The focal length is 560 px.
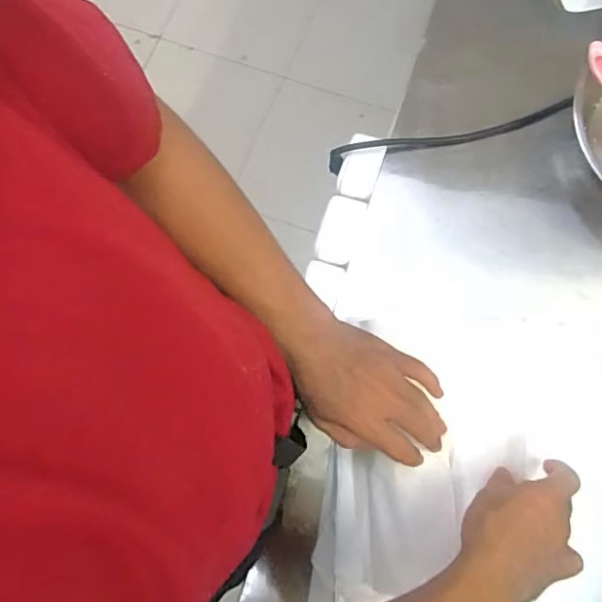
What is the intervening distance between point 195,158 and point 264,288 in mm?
121

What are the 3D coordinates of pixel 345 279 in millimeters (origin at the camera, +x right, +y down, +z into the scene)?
(51, -27, 621)

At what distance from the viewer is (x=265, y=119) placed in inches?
59.90

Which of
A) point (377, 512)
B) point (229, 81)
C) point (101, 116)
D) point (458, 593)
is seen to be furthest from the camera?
point (229, 81)

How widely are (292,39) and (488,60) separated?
1.069 meters

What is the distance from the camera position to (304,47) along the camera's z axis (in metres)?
1.545

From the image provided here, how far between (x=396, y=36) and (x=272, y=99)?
0.402 m

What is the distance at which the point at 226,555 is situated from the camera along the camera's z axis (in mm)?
377

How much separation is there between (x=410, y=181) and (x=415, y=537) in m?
0.372

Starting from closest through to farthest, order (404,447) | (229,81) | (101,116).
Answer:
(101,116), (404,447), (229,81)

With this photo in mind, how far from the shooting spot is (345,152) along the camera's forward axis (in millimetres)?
640

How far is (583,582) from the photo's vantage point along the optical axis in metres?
0.537

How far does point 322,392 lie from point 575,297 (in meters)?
0.302

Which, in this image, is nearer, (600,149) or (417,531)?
(417,531)

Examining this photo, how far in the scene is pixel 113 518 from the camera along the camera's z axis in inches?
9.52

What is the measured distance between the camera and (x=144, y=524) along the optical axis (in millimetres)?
264

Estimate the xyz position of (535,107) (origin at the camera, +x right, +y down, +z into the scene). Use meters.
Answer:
(0.277, -0.229, 0.612)

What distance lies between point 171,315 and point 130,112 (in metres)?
0.149

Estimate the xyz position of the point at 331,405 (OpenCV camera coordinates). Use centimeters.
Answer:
(2.9, 8.8, 49.1)

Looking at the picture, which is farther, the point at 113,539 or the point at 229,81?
the point at 229,81

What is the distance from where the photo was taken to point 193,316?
30.1 centimetres

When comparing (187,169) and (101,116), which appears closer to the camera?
(101,116)

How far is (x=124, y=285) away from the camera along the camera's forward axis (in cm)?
25.5
